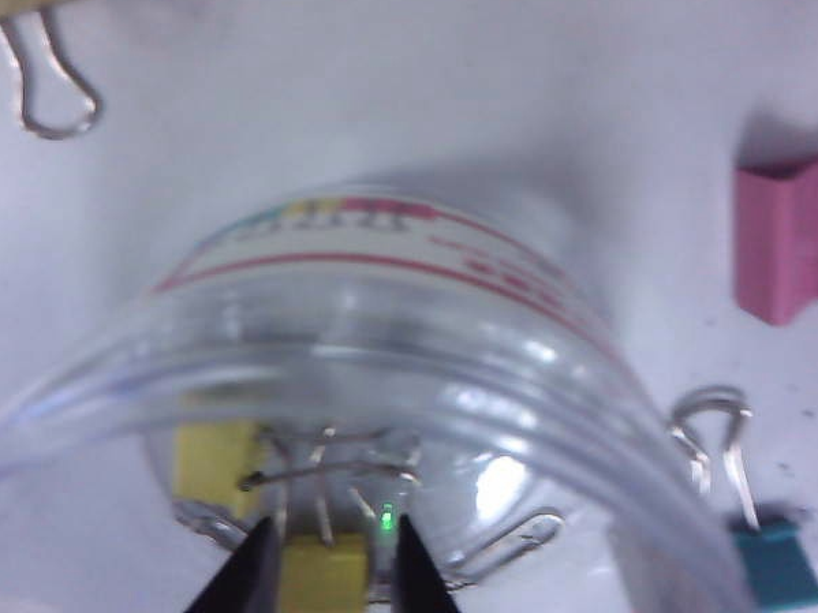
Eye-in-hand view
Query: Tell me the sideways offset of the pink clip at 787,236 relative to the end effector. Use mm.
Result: Measured left/right from the fingertips, the pink clip at 787,236 sits 70mm to the right.
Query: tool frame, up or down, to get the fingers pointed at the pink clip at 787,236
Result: For pointing at the pink clip at 787,236, the required vertical shift in the tool frame is up.
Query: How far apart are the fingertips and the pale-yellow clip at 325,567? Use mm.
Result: The separation between the fingertips and the pale-yellow clip at 325,567 measures 43mm.
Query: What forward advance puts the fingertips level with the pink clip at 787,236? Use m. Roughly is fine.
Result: To be level with the pink clip at 787,236, the gripper must still advance 0.03m.
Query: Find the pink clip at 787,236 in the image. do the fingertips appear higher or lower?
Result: In the image, the fingertips appear lower than the pink clip at 787,236.
